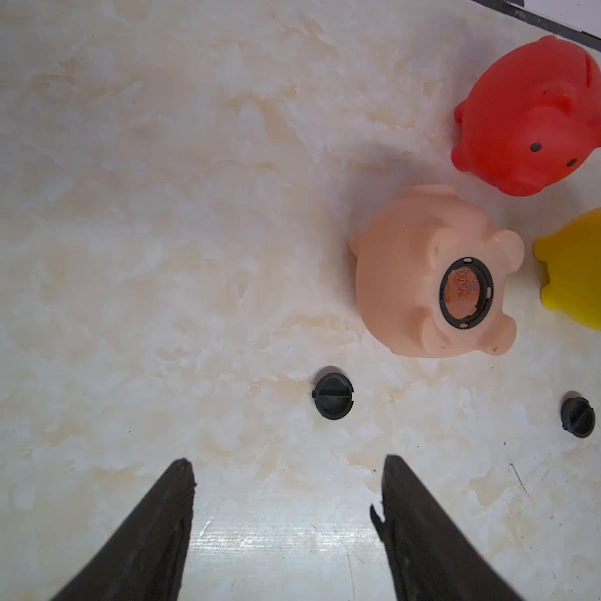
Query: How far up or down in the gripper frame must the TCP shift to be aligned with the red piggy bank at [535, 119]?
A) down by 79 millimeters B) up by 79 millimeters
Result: B) up by 79 millimeters
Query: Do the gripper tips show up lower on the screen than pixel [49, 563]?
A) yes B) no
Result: B) no
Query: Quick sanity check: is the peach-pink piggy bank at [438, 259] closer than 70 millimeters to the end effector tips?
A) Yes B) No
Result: B) No
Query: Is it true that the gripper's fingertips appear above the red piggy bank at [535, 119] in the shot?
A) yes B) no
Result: B) no
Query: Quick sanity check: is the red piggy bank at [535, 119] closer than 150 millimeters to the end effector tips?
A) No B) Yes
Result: A) No
